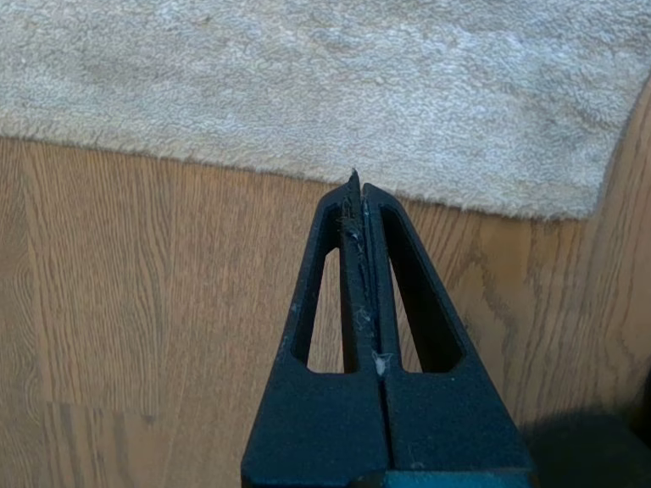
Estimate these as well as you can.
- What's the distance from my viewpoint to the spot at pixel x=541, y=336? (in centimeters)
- 53.3 cm.
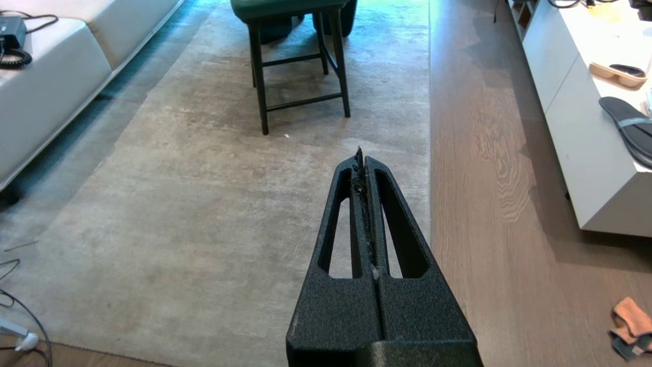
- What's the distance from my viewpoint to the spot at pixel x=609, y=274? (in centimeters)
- 116.9 cm.
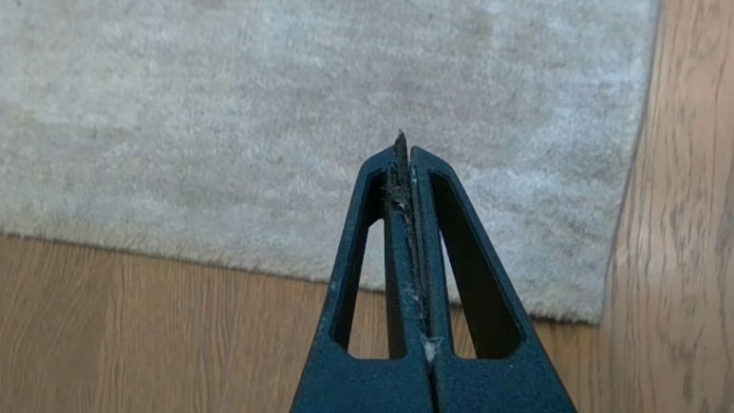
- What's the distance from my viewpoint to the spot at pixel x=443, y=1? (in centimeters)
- 61.7 cm.
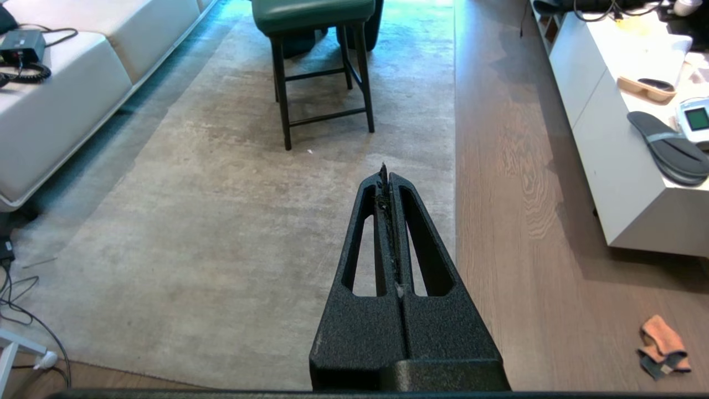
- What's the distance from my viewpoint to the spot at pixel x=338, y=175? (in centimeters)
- 154.3 cm.
